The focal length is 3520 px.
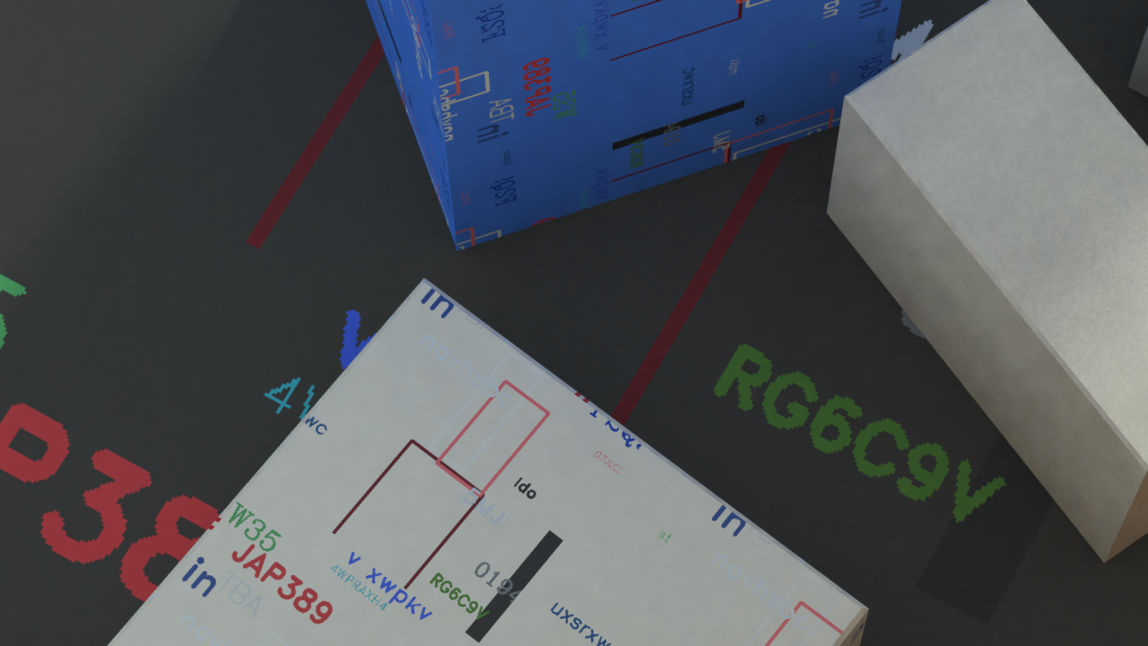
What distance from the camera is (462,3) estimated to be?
18.81 inches

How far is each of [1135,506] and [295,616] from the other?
0.408 ft

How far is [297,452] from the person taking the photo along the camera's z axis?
521 mm

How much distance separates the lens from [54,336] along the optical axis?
21.89 inches

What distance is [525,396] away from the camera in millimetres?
524

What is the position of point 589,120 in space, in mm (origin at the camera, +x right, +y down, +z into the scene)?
(2, -30, 530)

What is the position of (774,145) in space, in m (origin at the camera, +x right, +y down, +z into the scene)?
(0.032, -0.028, 0.565)

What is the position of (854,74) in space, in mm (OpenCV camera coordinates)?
(44, -39, 549)

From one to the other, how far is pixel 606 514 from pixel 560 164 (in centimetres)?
5.8

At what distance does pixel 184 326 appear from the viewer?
0.556m

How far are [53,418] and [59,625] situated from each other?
0.034 meters

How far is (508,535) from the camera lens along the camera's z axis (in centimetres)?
51.6

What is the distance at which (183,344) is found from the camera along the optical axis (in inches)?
21.87

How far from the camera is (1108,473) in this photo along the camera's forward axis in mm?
513

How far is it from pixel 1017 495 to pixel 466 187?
0.321 ft

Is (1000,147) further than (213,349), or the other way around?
(213,349)

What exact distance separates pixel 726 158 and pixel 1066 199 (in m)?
0.070

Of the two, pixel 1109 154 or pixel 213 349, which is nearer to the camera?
pixel 1109 154

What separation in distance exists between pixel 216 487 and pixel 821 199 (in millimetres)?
107

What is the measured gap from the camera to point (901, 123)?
1.695 ft
